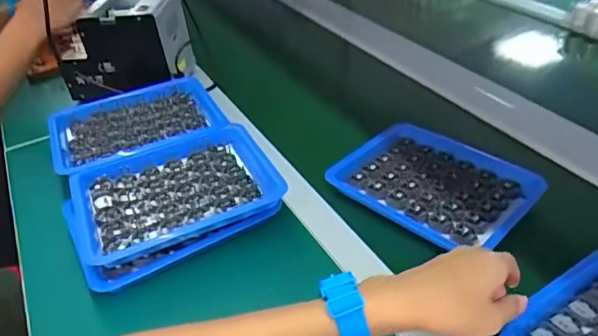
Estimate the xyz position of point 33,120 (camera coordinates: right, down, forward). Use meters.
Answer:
(-0.529, -0.096, 1.009)

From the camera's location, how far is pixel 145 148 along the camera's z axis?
0.628m

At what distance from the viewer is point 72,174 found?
590mm

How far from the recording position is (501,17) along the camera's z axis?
138.6cm

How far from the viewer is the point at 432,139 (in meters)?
0.679

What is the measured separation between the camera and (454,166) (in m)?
0.637

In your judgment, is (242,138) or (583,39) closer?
(242,138)

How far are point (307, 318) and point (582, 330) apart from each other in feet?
0.884

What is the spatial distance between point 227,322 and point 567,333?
11.90 inches

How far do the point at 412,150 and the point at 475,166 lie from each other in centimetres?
8.3

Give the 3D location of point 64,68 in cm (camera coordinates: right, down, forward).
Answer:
(-38.6, -16.5, 83.3)

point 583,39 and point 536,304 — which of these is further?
point 583,39

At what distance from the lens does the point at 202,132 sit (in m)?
0.636

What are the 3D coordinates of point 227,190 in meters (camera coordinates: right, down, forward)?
(-0.079, 0.025, 0.563)

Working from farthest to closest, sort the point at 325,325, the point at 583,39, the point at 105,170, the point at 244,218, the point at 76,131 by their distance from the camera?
the point at 583,39 → the point at 76,131 → the point at 105,170 → the point at 244,218 → the point at 325,325

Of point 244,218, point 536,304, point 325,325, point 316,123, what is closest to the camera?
point 325,325

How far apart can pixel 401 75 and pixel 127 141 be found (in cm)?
124.8

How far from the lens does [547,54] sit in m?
2.098

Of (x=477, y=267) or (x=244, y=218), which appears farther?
(x=244, y=218)

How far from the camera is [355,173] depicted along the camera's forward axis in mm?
633

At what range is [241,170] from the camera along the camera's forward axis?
1.909 feet

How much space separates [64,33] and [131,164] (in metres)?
0.431
